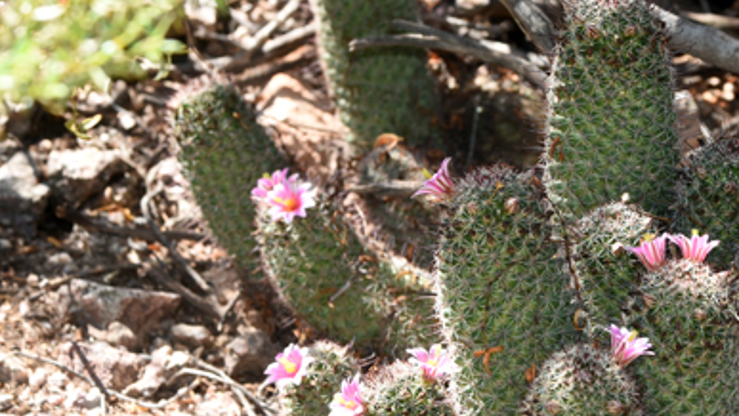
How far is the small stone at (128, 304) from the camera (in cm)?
369.9
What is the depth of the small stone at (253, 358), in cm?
359.6
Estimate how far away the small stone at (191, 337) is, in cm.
372.9
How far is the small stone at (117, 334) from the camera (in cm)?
364.5
